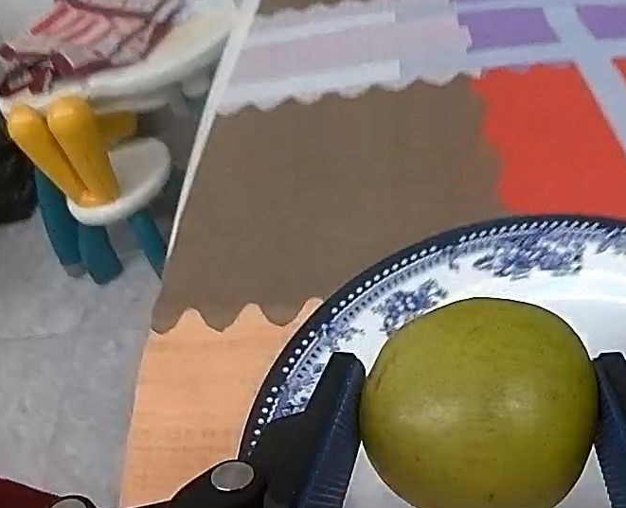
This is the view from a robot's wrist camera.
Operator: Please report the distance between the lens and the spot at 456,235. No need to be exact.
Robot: about 232 mm
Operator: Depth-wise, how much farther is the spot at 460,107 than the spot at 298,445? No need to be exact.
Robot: about 230 mm
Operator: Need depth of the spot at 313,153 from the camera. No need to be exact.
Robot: about 317 mm
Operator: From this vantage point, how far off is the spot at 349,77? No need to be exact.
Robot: about 369 mm
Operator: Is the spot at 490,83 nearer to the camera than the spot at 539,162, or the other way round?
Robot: the spot at 539,162
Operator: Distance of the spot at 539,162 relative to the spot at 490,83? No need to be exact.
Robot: about 83 mm
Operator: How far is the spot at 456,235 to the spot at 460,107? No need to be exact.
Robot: about 119 mm
